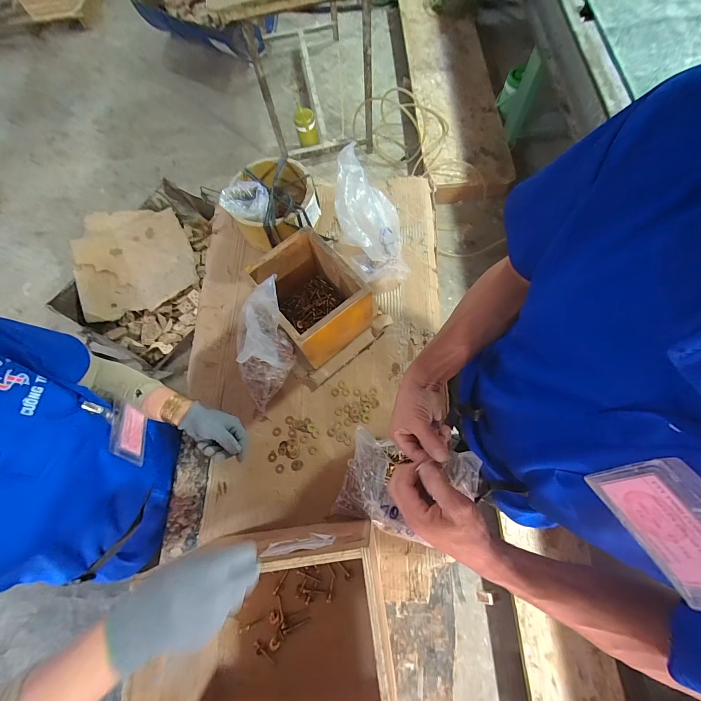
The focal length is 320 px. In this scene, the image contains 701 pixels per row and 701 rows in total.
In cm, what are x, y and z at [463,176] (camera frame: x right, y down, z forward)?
(59.0, -90.7, 165.8)

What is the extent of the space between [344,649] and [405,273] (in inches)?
30.00

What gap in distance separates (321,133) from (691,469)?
6.829 ft

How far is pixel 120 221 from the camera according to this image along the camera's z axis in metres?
1.519

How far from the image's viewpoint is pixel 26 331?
48.2 cm

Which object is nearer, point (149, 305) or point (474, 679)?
point (474, 679)

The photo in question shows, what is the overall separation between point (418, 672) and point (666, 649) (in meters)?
0.412

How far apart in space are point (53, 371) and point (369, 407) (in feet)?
1.771

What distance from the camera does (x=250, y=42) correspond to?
125.7 centimetres

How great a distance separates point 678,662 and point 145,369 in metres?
1.598

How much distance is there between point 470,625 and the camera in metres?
1.192

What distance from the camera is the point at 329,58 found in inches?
76.52

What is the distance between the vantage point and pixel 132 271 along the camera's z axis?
1503 millimetres

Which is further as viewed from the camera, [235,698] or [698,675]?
[235,698]

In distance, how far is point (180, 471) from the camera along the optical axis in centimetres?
69.2

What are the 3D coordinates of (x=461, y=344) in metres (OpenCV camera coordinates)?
(0.163, -0.009, 0.471)

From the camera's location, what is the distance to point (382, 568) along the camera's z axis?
0.600m

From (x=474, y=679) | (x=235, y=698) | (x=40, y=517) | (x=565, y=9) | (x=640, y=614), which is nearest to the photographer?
(x=640, y=614)

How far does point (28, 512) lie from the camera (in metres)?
0.395

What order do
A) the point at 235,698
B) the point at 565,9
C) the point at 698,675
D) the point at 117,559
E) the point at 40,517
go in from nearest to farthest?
1. the point at 698,675
2. the point at 40,517
3. the point at 235,698
4. the point at 117,559
5. the point at 565,9

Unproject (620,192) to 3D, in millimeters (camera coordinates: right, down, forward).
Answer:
(200, -117, 236)

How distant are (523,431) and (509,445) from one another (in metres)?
0.062
